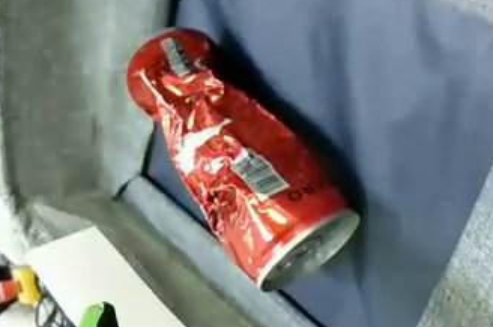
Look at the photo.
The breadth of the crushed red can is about 4.9 cm.
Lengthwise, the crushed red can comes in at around 13.0 cm.
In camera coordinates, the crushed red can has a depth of 21.7 cm.
